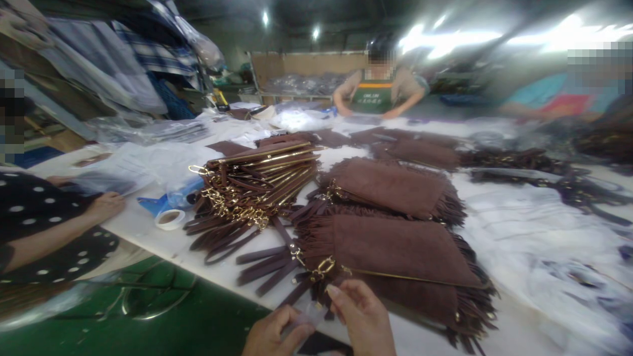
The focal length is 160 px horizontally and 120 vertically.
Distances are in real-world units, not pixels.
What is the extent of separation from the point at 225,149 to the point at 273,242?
72.8 centimetres

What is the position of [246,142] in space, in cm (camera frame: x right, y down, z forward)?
(-45.3, -30.3, 98.8)

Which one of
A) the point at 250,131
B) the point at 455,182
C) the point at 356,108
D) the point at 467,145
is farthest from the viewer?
the point at 356,108

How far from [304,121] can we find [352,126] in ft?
1.213

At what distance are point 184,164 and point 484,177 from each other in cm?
117.3

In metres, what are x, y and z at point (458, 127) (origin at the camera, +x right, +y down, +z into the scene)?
(1.015, -0.477, 1.193)

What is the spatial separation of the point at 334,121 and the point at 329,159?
587mm

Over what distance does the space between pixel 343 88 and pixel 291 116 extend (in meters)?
0.742

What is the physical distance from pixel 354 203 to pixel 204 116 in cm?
174.4

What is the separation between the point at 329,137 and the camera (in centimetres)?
103.5

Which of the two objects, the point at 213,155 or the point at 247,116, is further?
the point at 247,116

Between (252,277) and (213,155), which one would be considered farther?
(213,155)

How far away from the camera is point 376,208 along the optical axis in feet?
1.656

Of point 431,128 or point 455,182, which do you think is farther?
point 431,128

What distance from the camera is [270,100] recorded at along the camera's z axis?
214.7cm

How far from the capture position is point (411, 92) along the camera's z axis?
1334 millimetres

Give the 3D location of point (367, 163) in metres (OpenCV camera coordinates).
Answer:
(0.183, -0.071, 0.582)

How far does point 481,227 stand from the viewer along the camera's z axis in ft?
1.451

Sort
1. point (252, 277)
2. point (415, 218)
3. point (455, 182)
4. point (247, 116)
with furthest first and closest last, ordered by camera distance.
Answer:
point (247, 116) → point (455, 182) → point (415, 218) → point (252, 277)

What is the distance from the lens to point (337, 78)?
204.2 centimetres

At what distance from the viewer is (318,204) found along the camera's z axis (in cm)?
49.6

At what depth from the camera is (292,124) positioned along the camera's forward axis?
1.017m

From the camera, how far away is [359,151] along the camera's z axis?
0.889m
